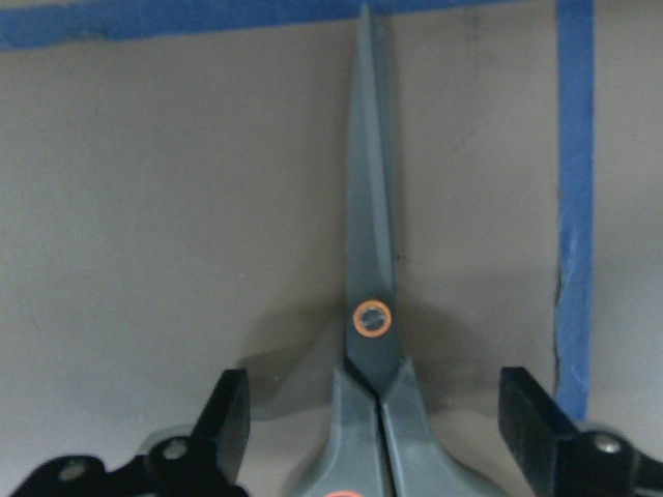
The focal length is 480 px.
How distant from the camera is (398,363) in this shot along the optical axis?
0.14 m

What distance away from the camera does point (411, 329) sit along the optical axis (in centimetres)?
14.7

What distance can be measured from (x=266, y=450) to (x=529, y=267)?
0.329ft

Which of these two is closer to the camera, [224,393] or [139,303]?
[224,393]

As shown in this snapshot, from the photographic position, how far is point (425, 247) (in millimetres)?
142

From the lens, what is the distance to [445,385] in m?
0.15

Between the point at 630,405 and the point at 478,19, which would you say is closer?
the point at 478,19

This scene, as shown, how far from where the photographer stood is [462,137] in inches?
5.34

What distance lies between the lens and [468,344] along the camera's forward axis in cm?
14.8

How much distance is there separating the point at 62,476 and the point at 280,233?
7.7 centimetres

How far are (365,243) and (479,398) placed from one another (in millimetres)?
63

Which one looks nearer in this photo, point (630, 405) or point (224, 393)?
point (224, 393)

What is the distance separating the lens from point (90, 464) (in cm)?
9.1

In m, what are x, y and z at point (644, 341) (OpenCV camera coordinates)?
(0.096, 0.029, 0.149)

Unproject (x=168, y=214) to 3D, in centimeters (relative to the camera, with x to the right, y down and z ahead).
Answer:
(-4.8, -0.9, 13.8)

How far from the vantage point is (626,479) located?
0.09m

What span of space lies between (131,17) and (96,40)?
0.45 inches

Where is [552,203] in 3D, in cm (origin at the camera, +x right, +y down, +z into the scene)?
(6.3, -1.3, 14.0)

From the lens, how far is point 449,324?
5.77 inches

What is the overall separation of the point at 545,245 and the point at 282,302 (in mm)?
80

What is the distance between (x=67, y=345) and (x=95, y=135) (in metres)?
0.06
